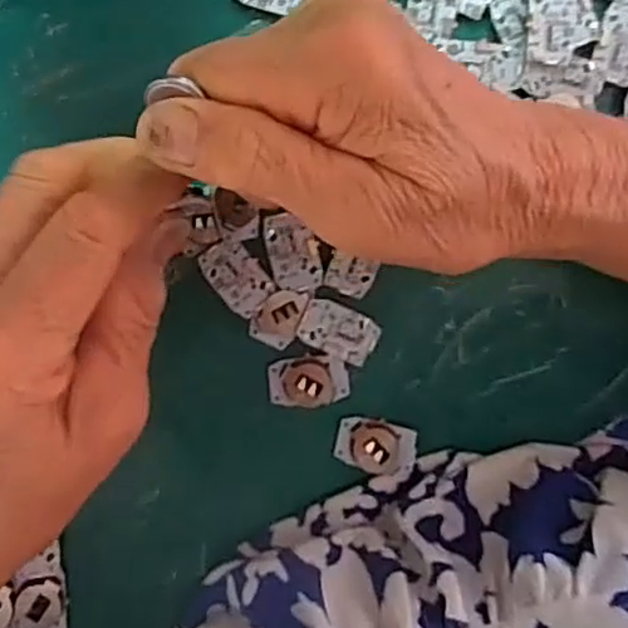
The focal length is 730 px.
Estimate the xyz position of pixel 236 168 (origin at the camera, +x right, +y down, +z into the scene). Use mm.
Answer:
(-20, -37, 178)

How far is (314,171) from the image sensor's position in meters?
0.178

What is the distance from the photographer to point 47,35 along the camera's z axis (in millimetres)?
246

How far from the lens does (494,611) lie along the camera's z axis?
275 millimetres

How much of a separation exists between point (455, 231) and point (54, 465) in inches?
4.87

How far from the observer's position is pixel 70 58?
0.250 metres

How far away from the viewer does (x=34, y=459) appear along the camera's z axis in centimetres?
19.5

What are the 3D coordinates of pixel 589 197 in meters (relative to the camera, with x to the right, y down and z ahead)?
(0.075, -0.035, 0.217)

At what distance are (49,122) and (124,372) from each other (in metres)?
0.106

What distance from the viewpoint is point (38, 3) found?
0.796 feet

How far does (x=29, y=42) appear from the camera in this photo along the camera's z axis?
9.64 inches

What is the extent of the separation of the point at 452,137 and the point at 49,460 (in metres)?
0.135

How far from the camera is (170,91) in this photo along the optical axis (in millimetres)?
183

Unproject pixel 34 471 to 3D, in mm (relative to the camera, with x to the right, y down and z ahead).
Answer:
(-75, 40, 197)

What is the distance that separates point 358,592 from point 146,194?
0.162 metres

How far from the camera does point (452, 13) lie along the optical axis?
10.50 inches

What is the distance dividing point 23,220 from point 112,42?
9.9 cm
